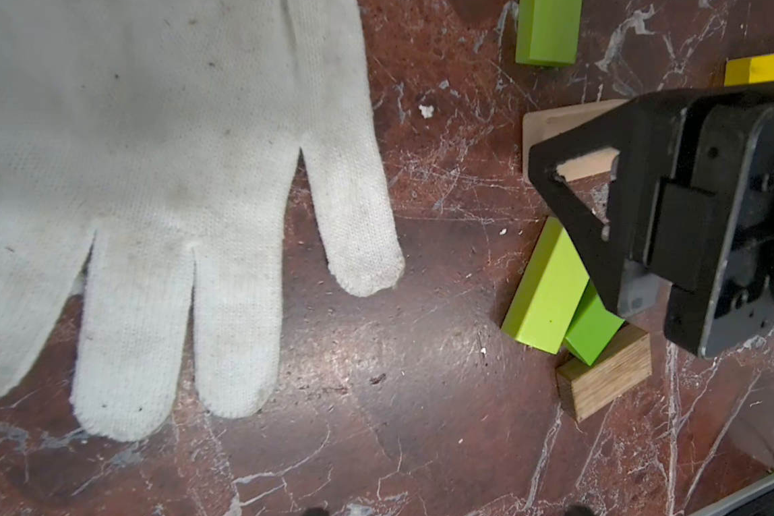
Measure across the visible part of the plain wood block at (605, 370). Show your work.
True size ~ 6.3 cm
Opposite edges: (561, 399), (650, 343)
Size in the image = sqrt((650 - 561)**2 + (399 - 343)**2) = 105 px
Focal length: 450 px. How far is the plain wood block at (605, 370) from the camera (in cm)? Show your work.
Depth = focal length * true size / size in the image = 450 * 6.3 / 105 = 27.0 cm
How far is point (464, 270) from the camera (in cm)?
21.7
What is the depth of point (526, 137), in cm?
20.6
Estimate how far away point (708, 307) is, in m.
0.123
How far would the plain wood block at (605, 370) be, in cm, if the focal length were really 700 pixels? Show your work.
Depth = focal length * true size / size in the image = 700 * 6.3 / 105 = 42.0 cm
